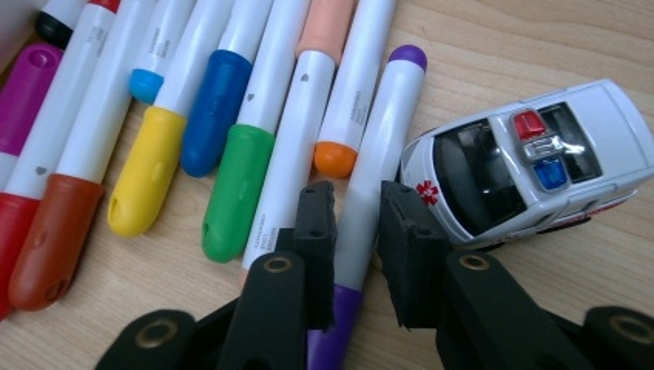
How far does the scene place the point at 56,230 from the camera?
0.371ft

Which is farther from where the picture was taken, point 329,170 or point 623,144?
point 329,170

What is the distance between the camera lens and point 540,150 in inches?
3.09

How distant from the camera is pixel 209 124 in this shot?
0.12m

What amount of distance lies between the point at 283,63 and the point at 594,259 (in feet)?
0.42

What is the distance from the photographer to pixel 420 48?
0.402ft

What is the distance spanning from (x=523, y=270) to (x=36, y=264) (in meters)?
0.16

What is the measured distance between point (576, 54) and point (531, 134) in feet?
0.27

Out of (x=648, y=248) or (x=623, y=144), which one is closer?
(x=623, y=144)

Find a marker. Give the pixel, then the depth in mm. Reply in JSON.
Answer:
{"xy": [369, 178], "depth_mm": 110}

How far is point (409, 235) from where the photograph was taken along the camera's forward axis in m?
0.07

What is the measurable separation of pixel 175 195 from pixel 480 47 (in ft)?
0.44

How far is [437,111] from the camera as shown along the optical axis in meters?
0.13

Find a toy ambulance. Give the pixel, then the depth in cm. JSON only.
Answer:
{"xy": [531, 158], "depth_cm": 7.9}

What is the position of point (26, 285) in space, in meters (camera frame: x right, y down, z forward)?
(-0.097, 0.033, 0.108)

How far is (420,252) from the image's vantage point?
0.07 meters

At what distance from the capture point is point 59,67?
0.13 metres

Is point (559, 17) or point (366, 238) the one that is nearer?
point (366, 238)

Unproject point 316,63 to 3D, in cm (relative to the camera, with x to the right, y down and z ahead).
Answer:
(-0.3, -4.3, 11.9)
